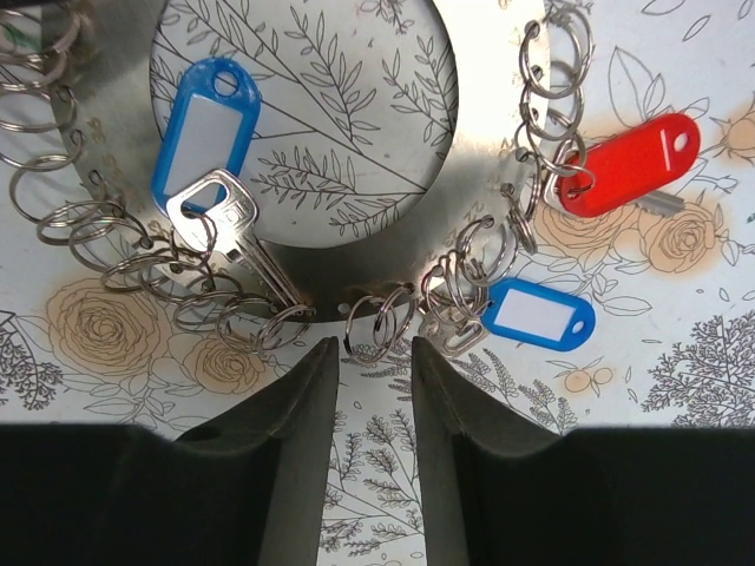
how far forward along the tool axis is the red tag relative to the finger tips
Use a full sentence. Ignoring sideways offset, the red tag is ahead of the fingertips along the approach axis by 47 mm.
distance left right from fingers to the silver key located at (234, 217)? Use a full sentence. The left/right gap between the gripper fingers and the silver key located at (234, 217) measures 44 mm left.
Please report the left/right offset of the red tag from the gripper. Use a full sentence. Measured sideways from the fingers, the position of the red tag is 88 mm right.
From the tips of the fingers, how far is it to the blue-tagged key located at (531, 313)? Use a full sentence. From the end effector fingertips to the blue-tagged key located at (531, 313) it is 63 mm.
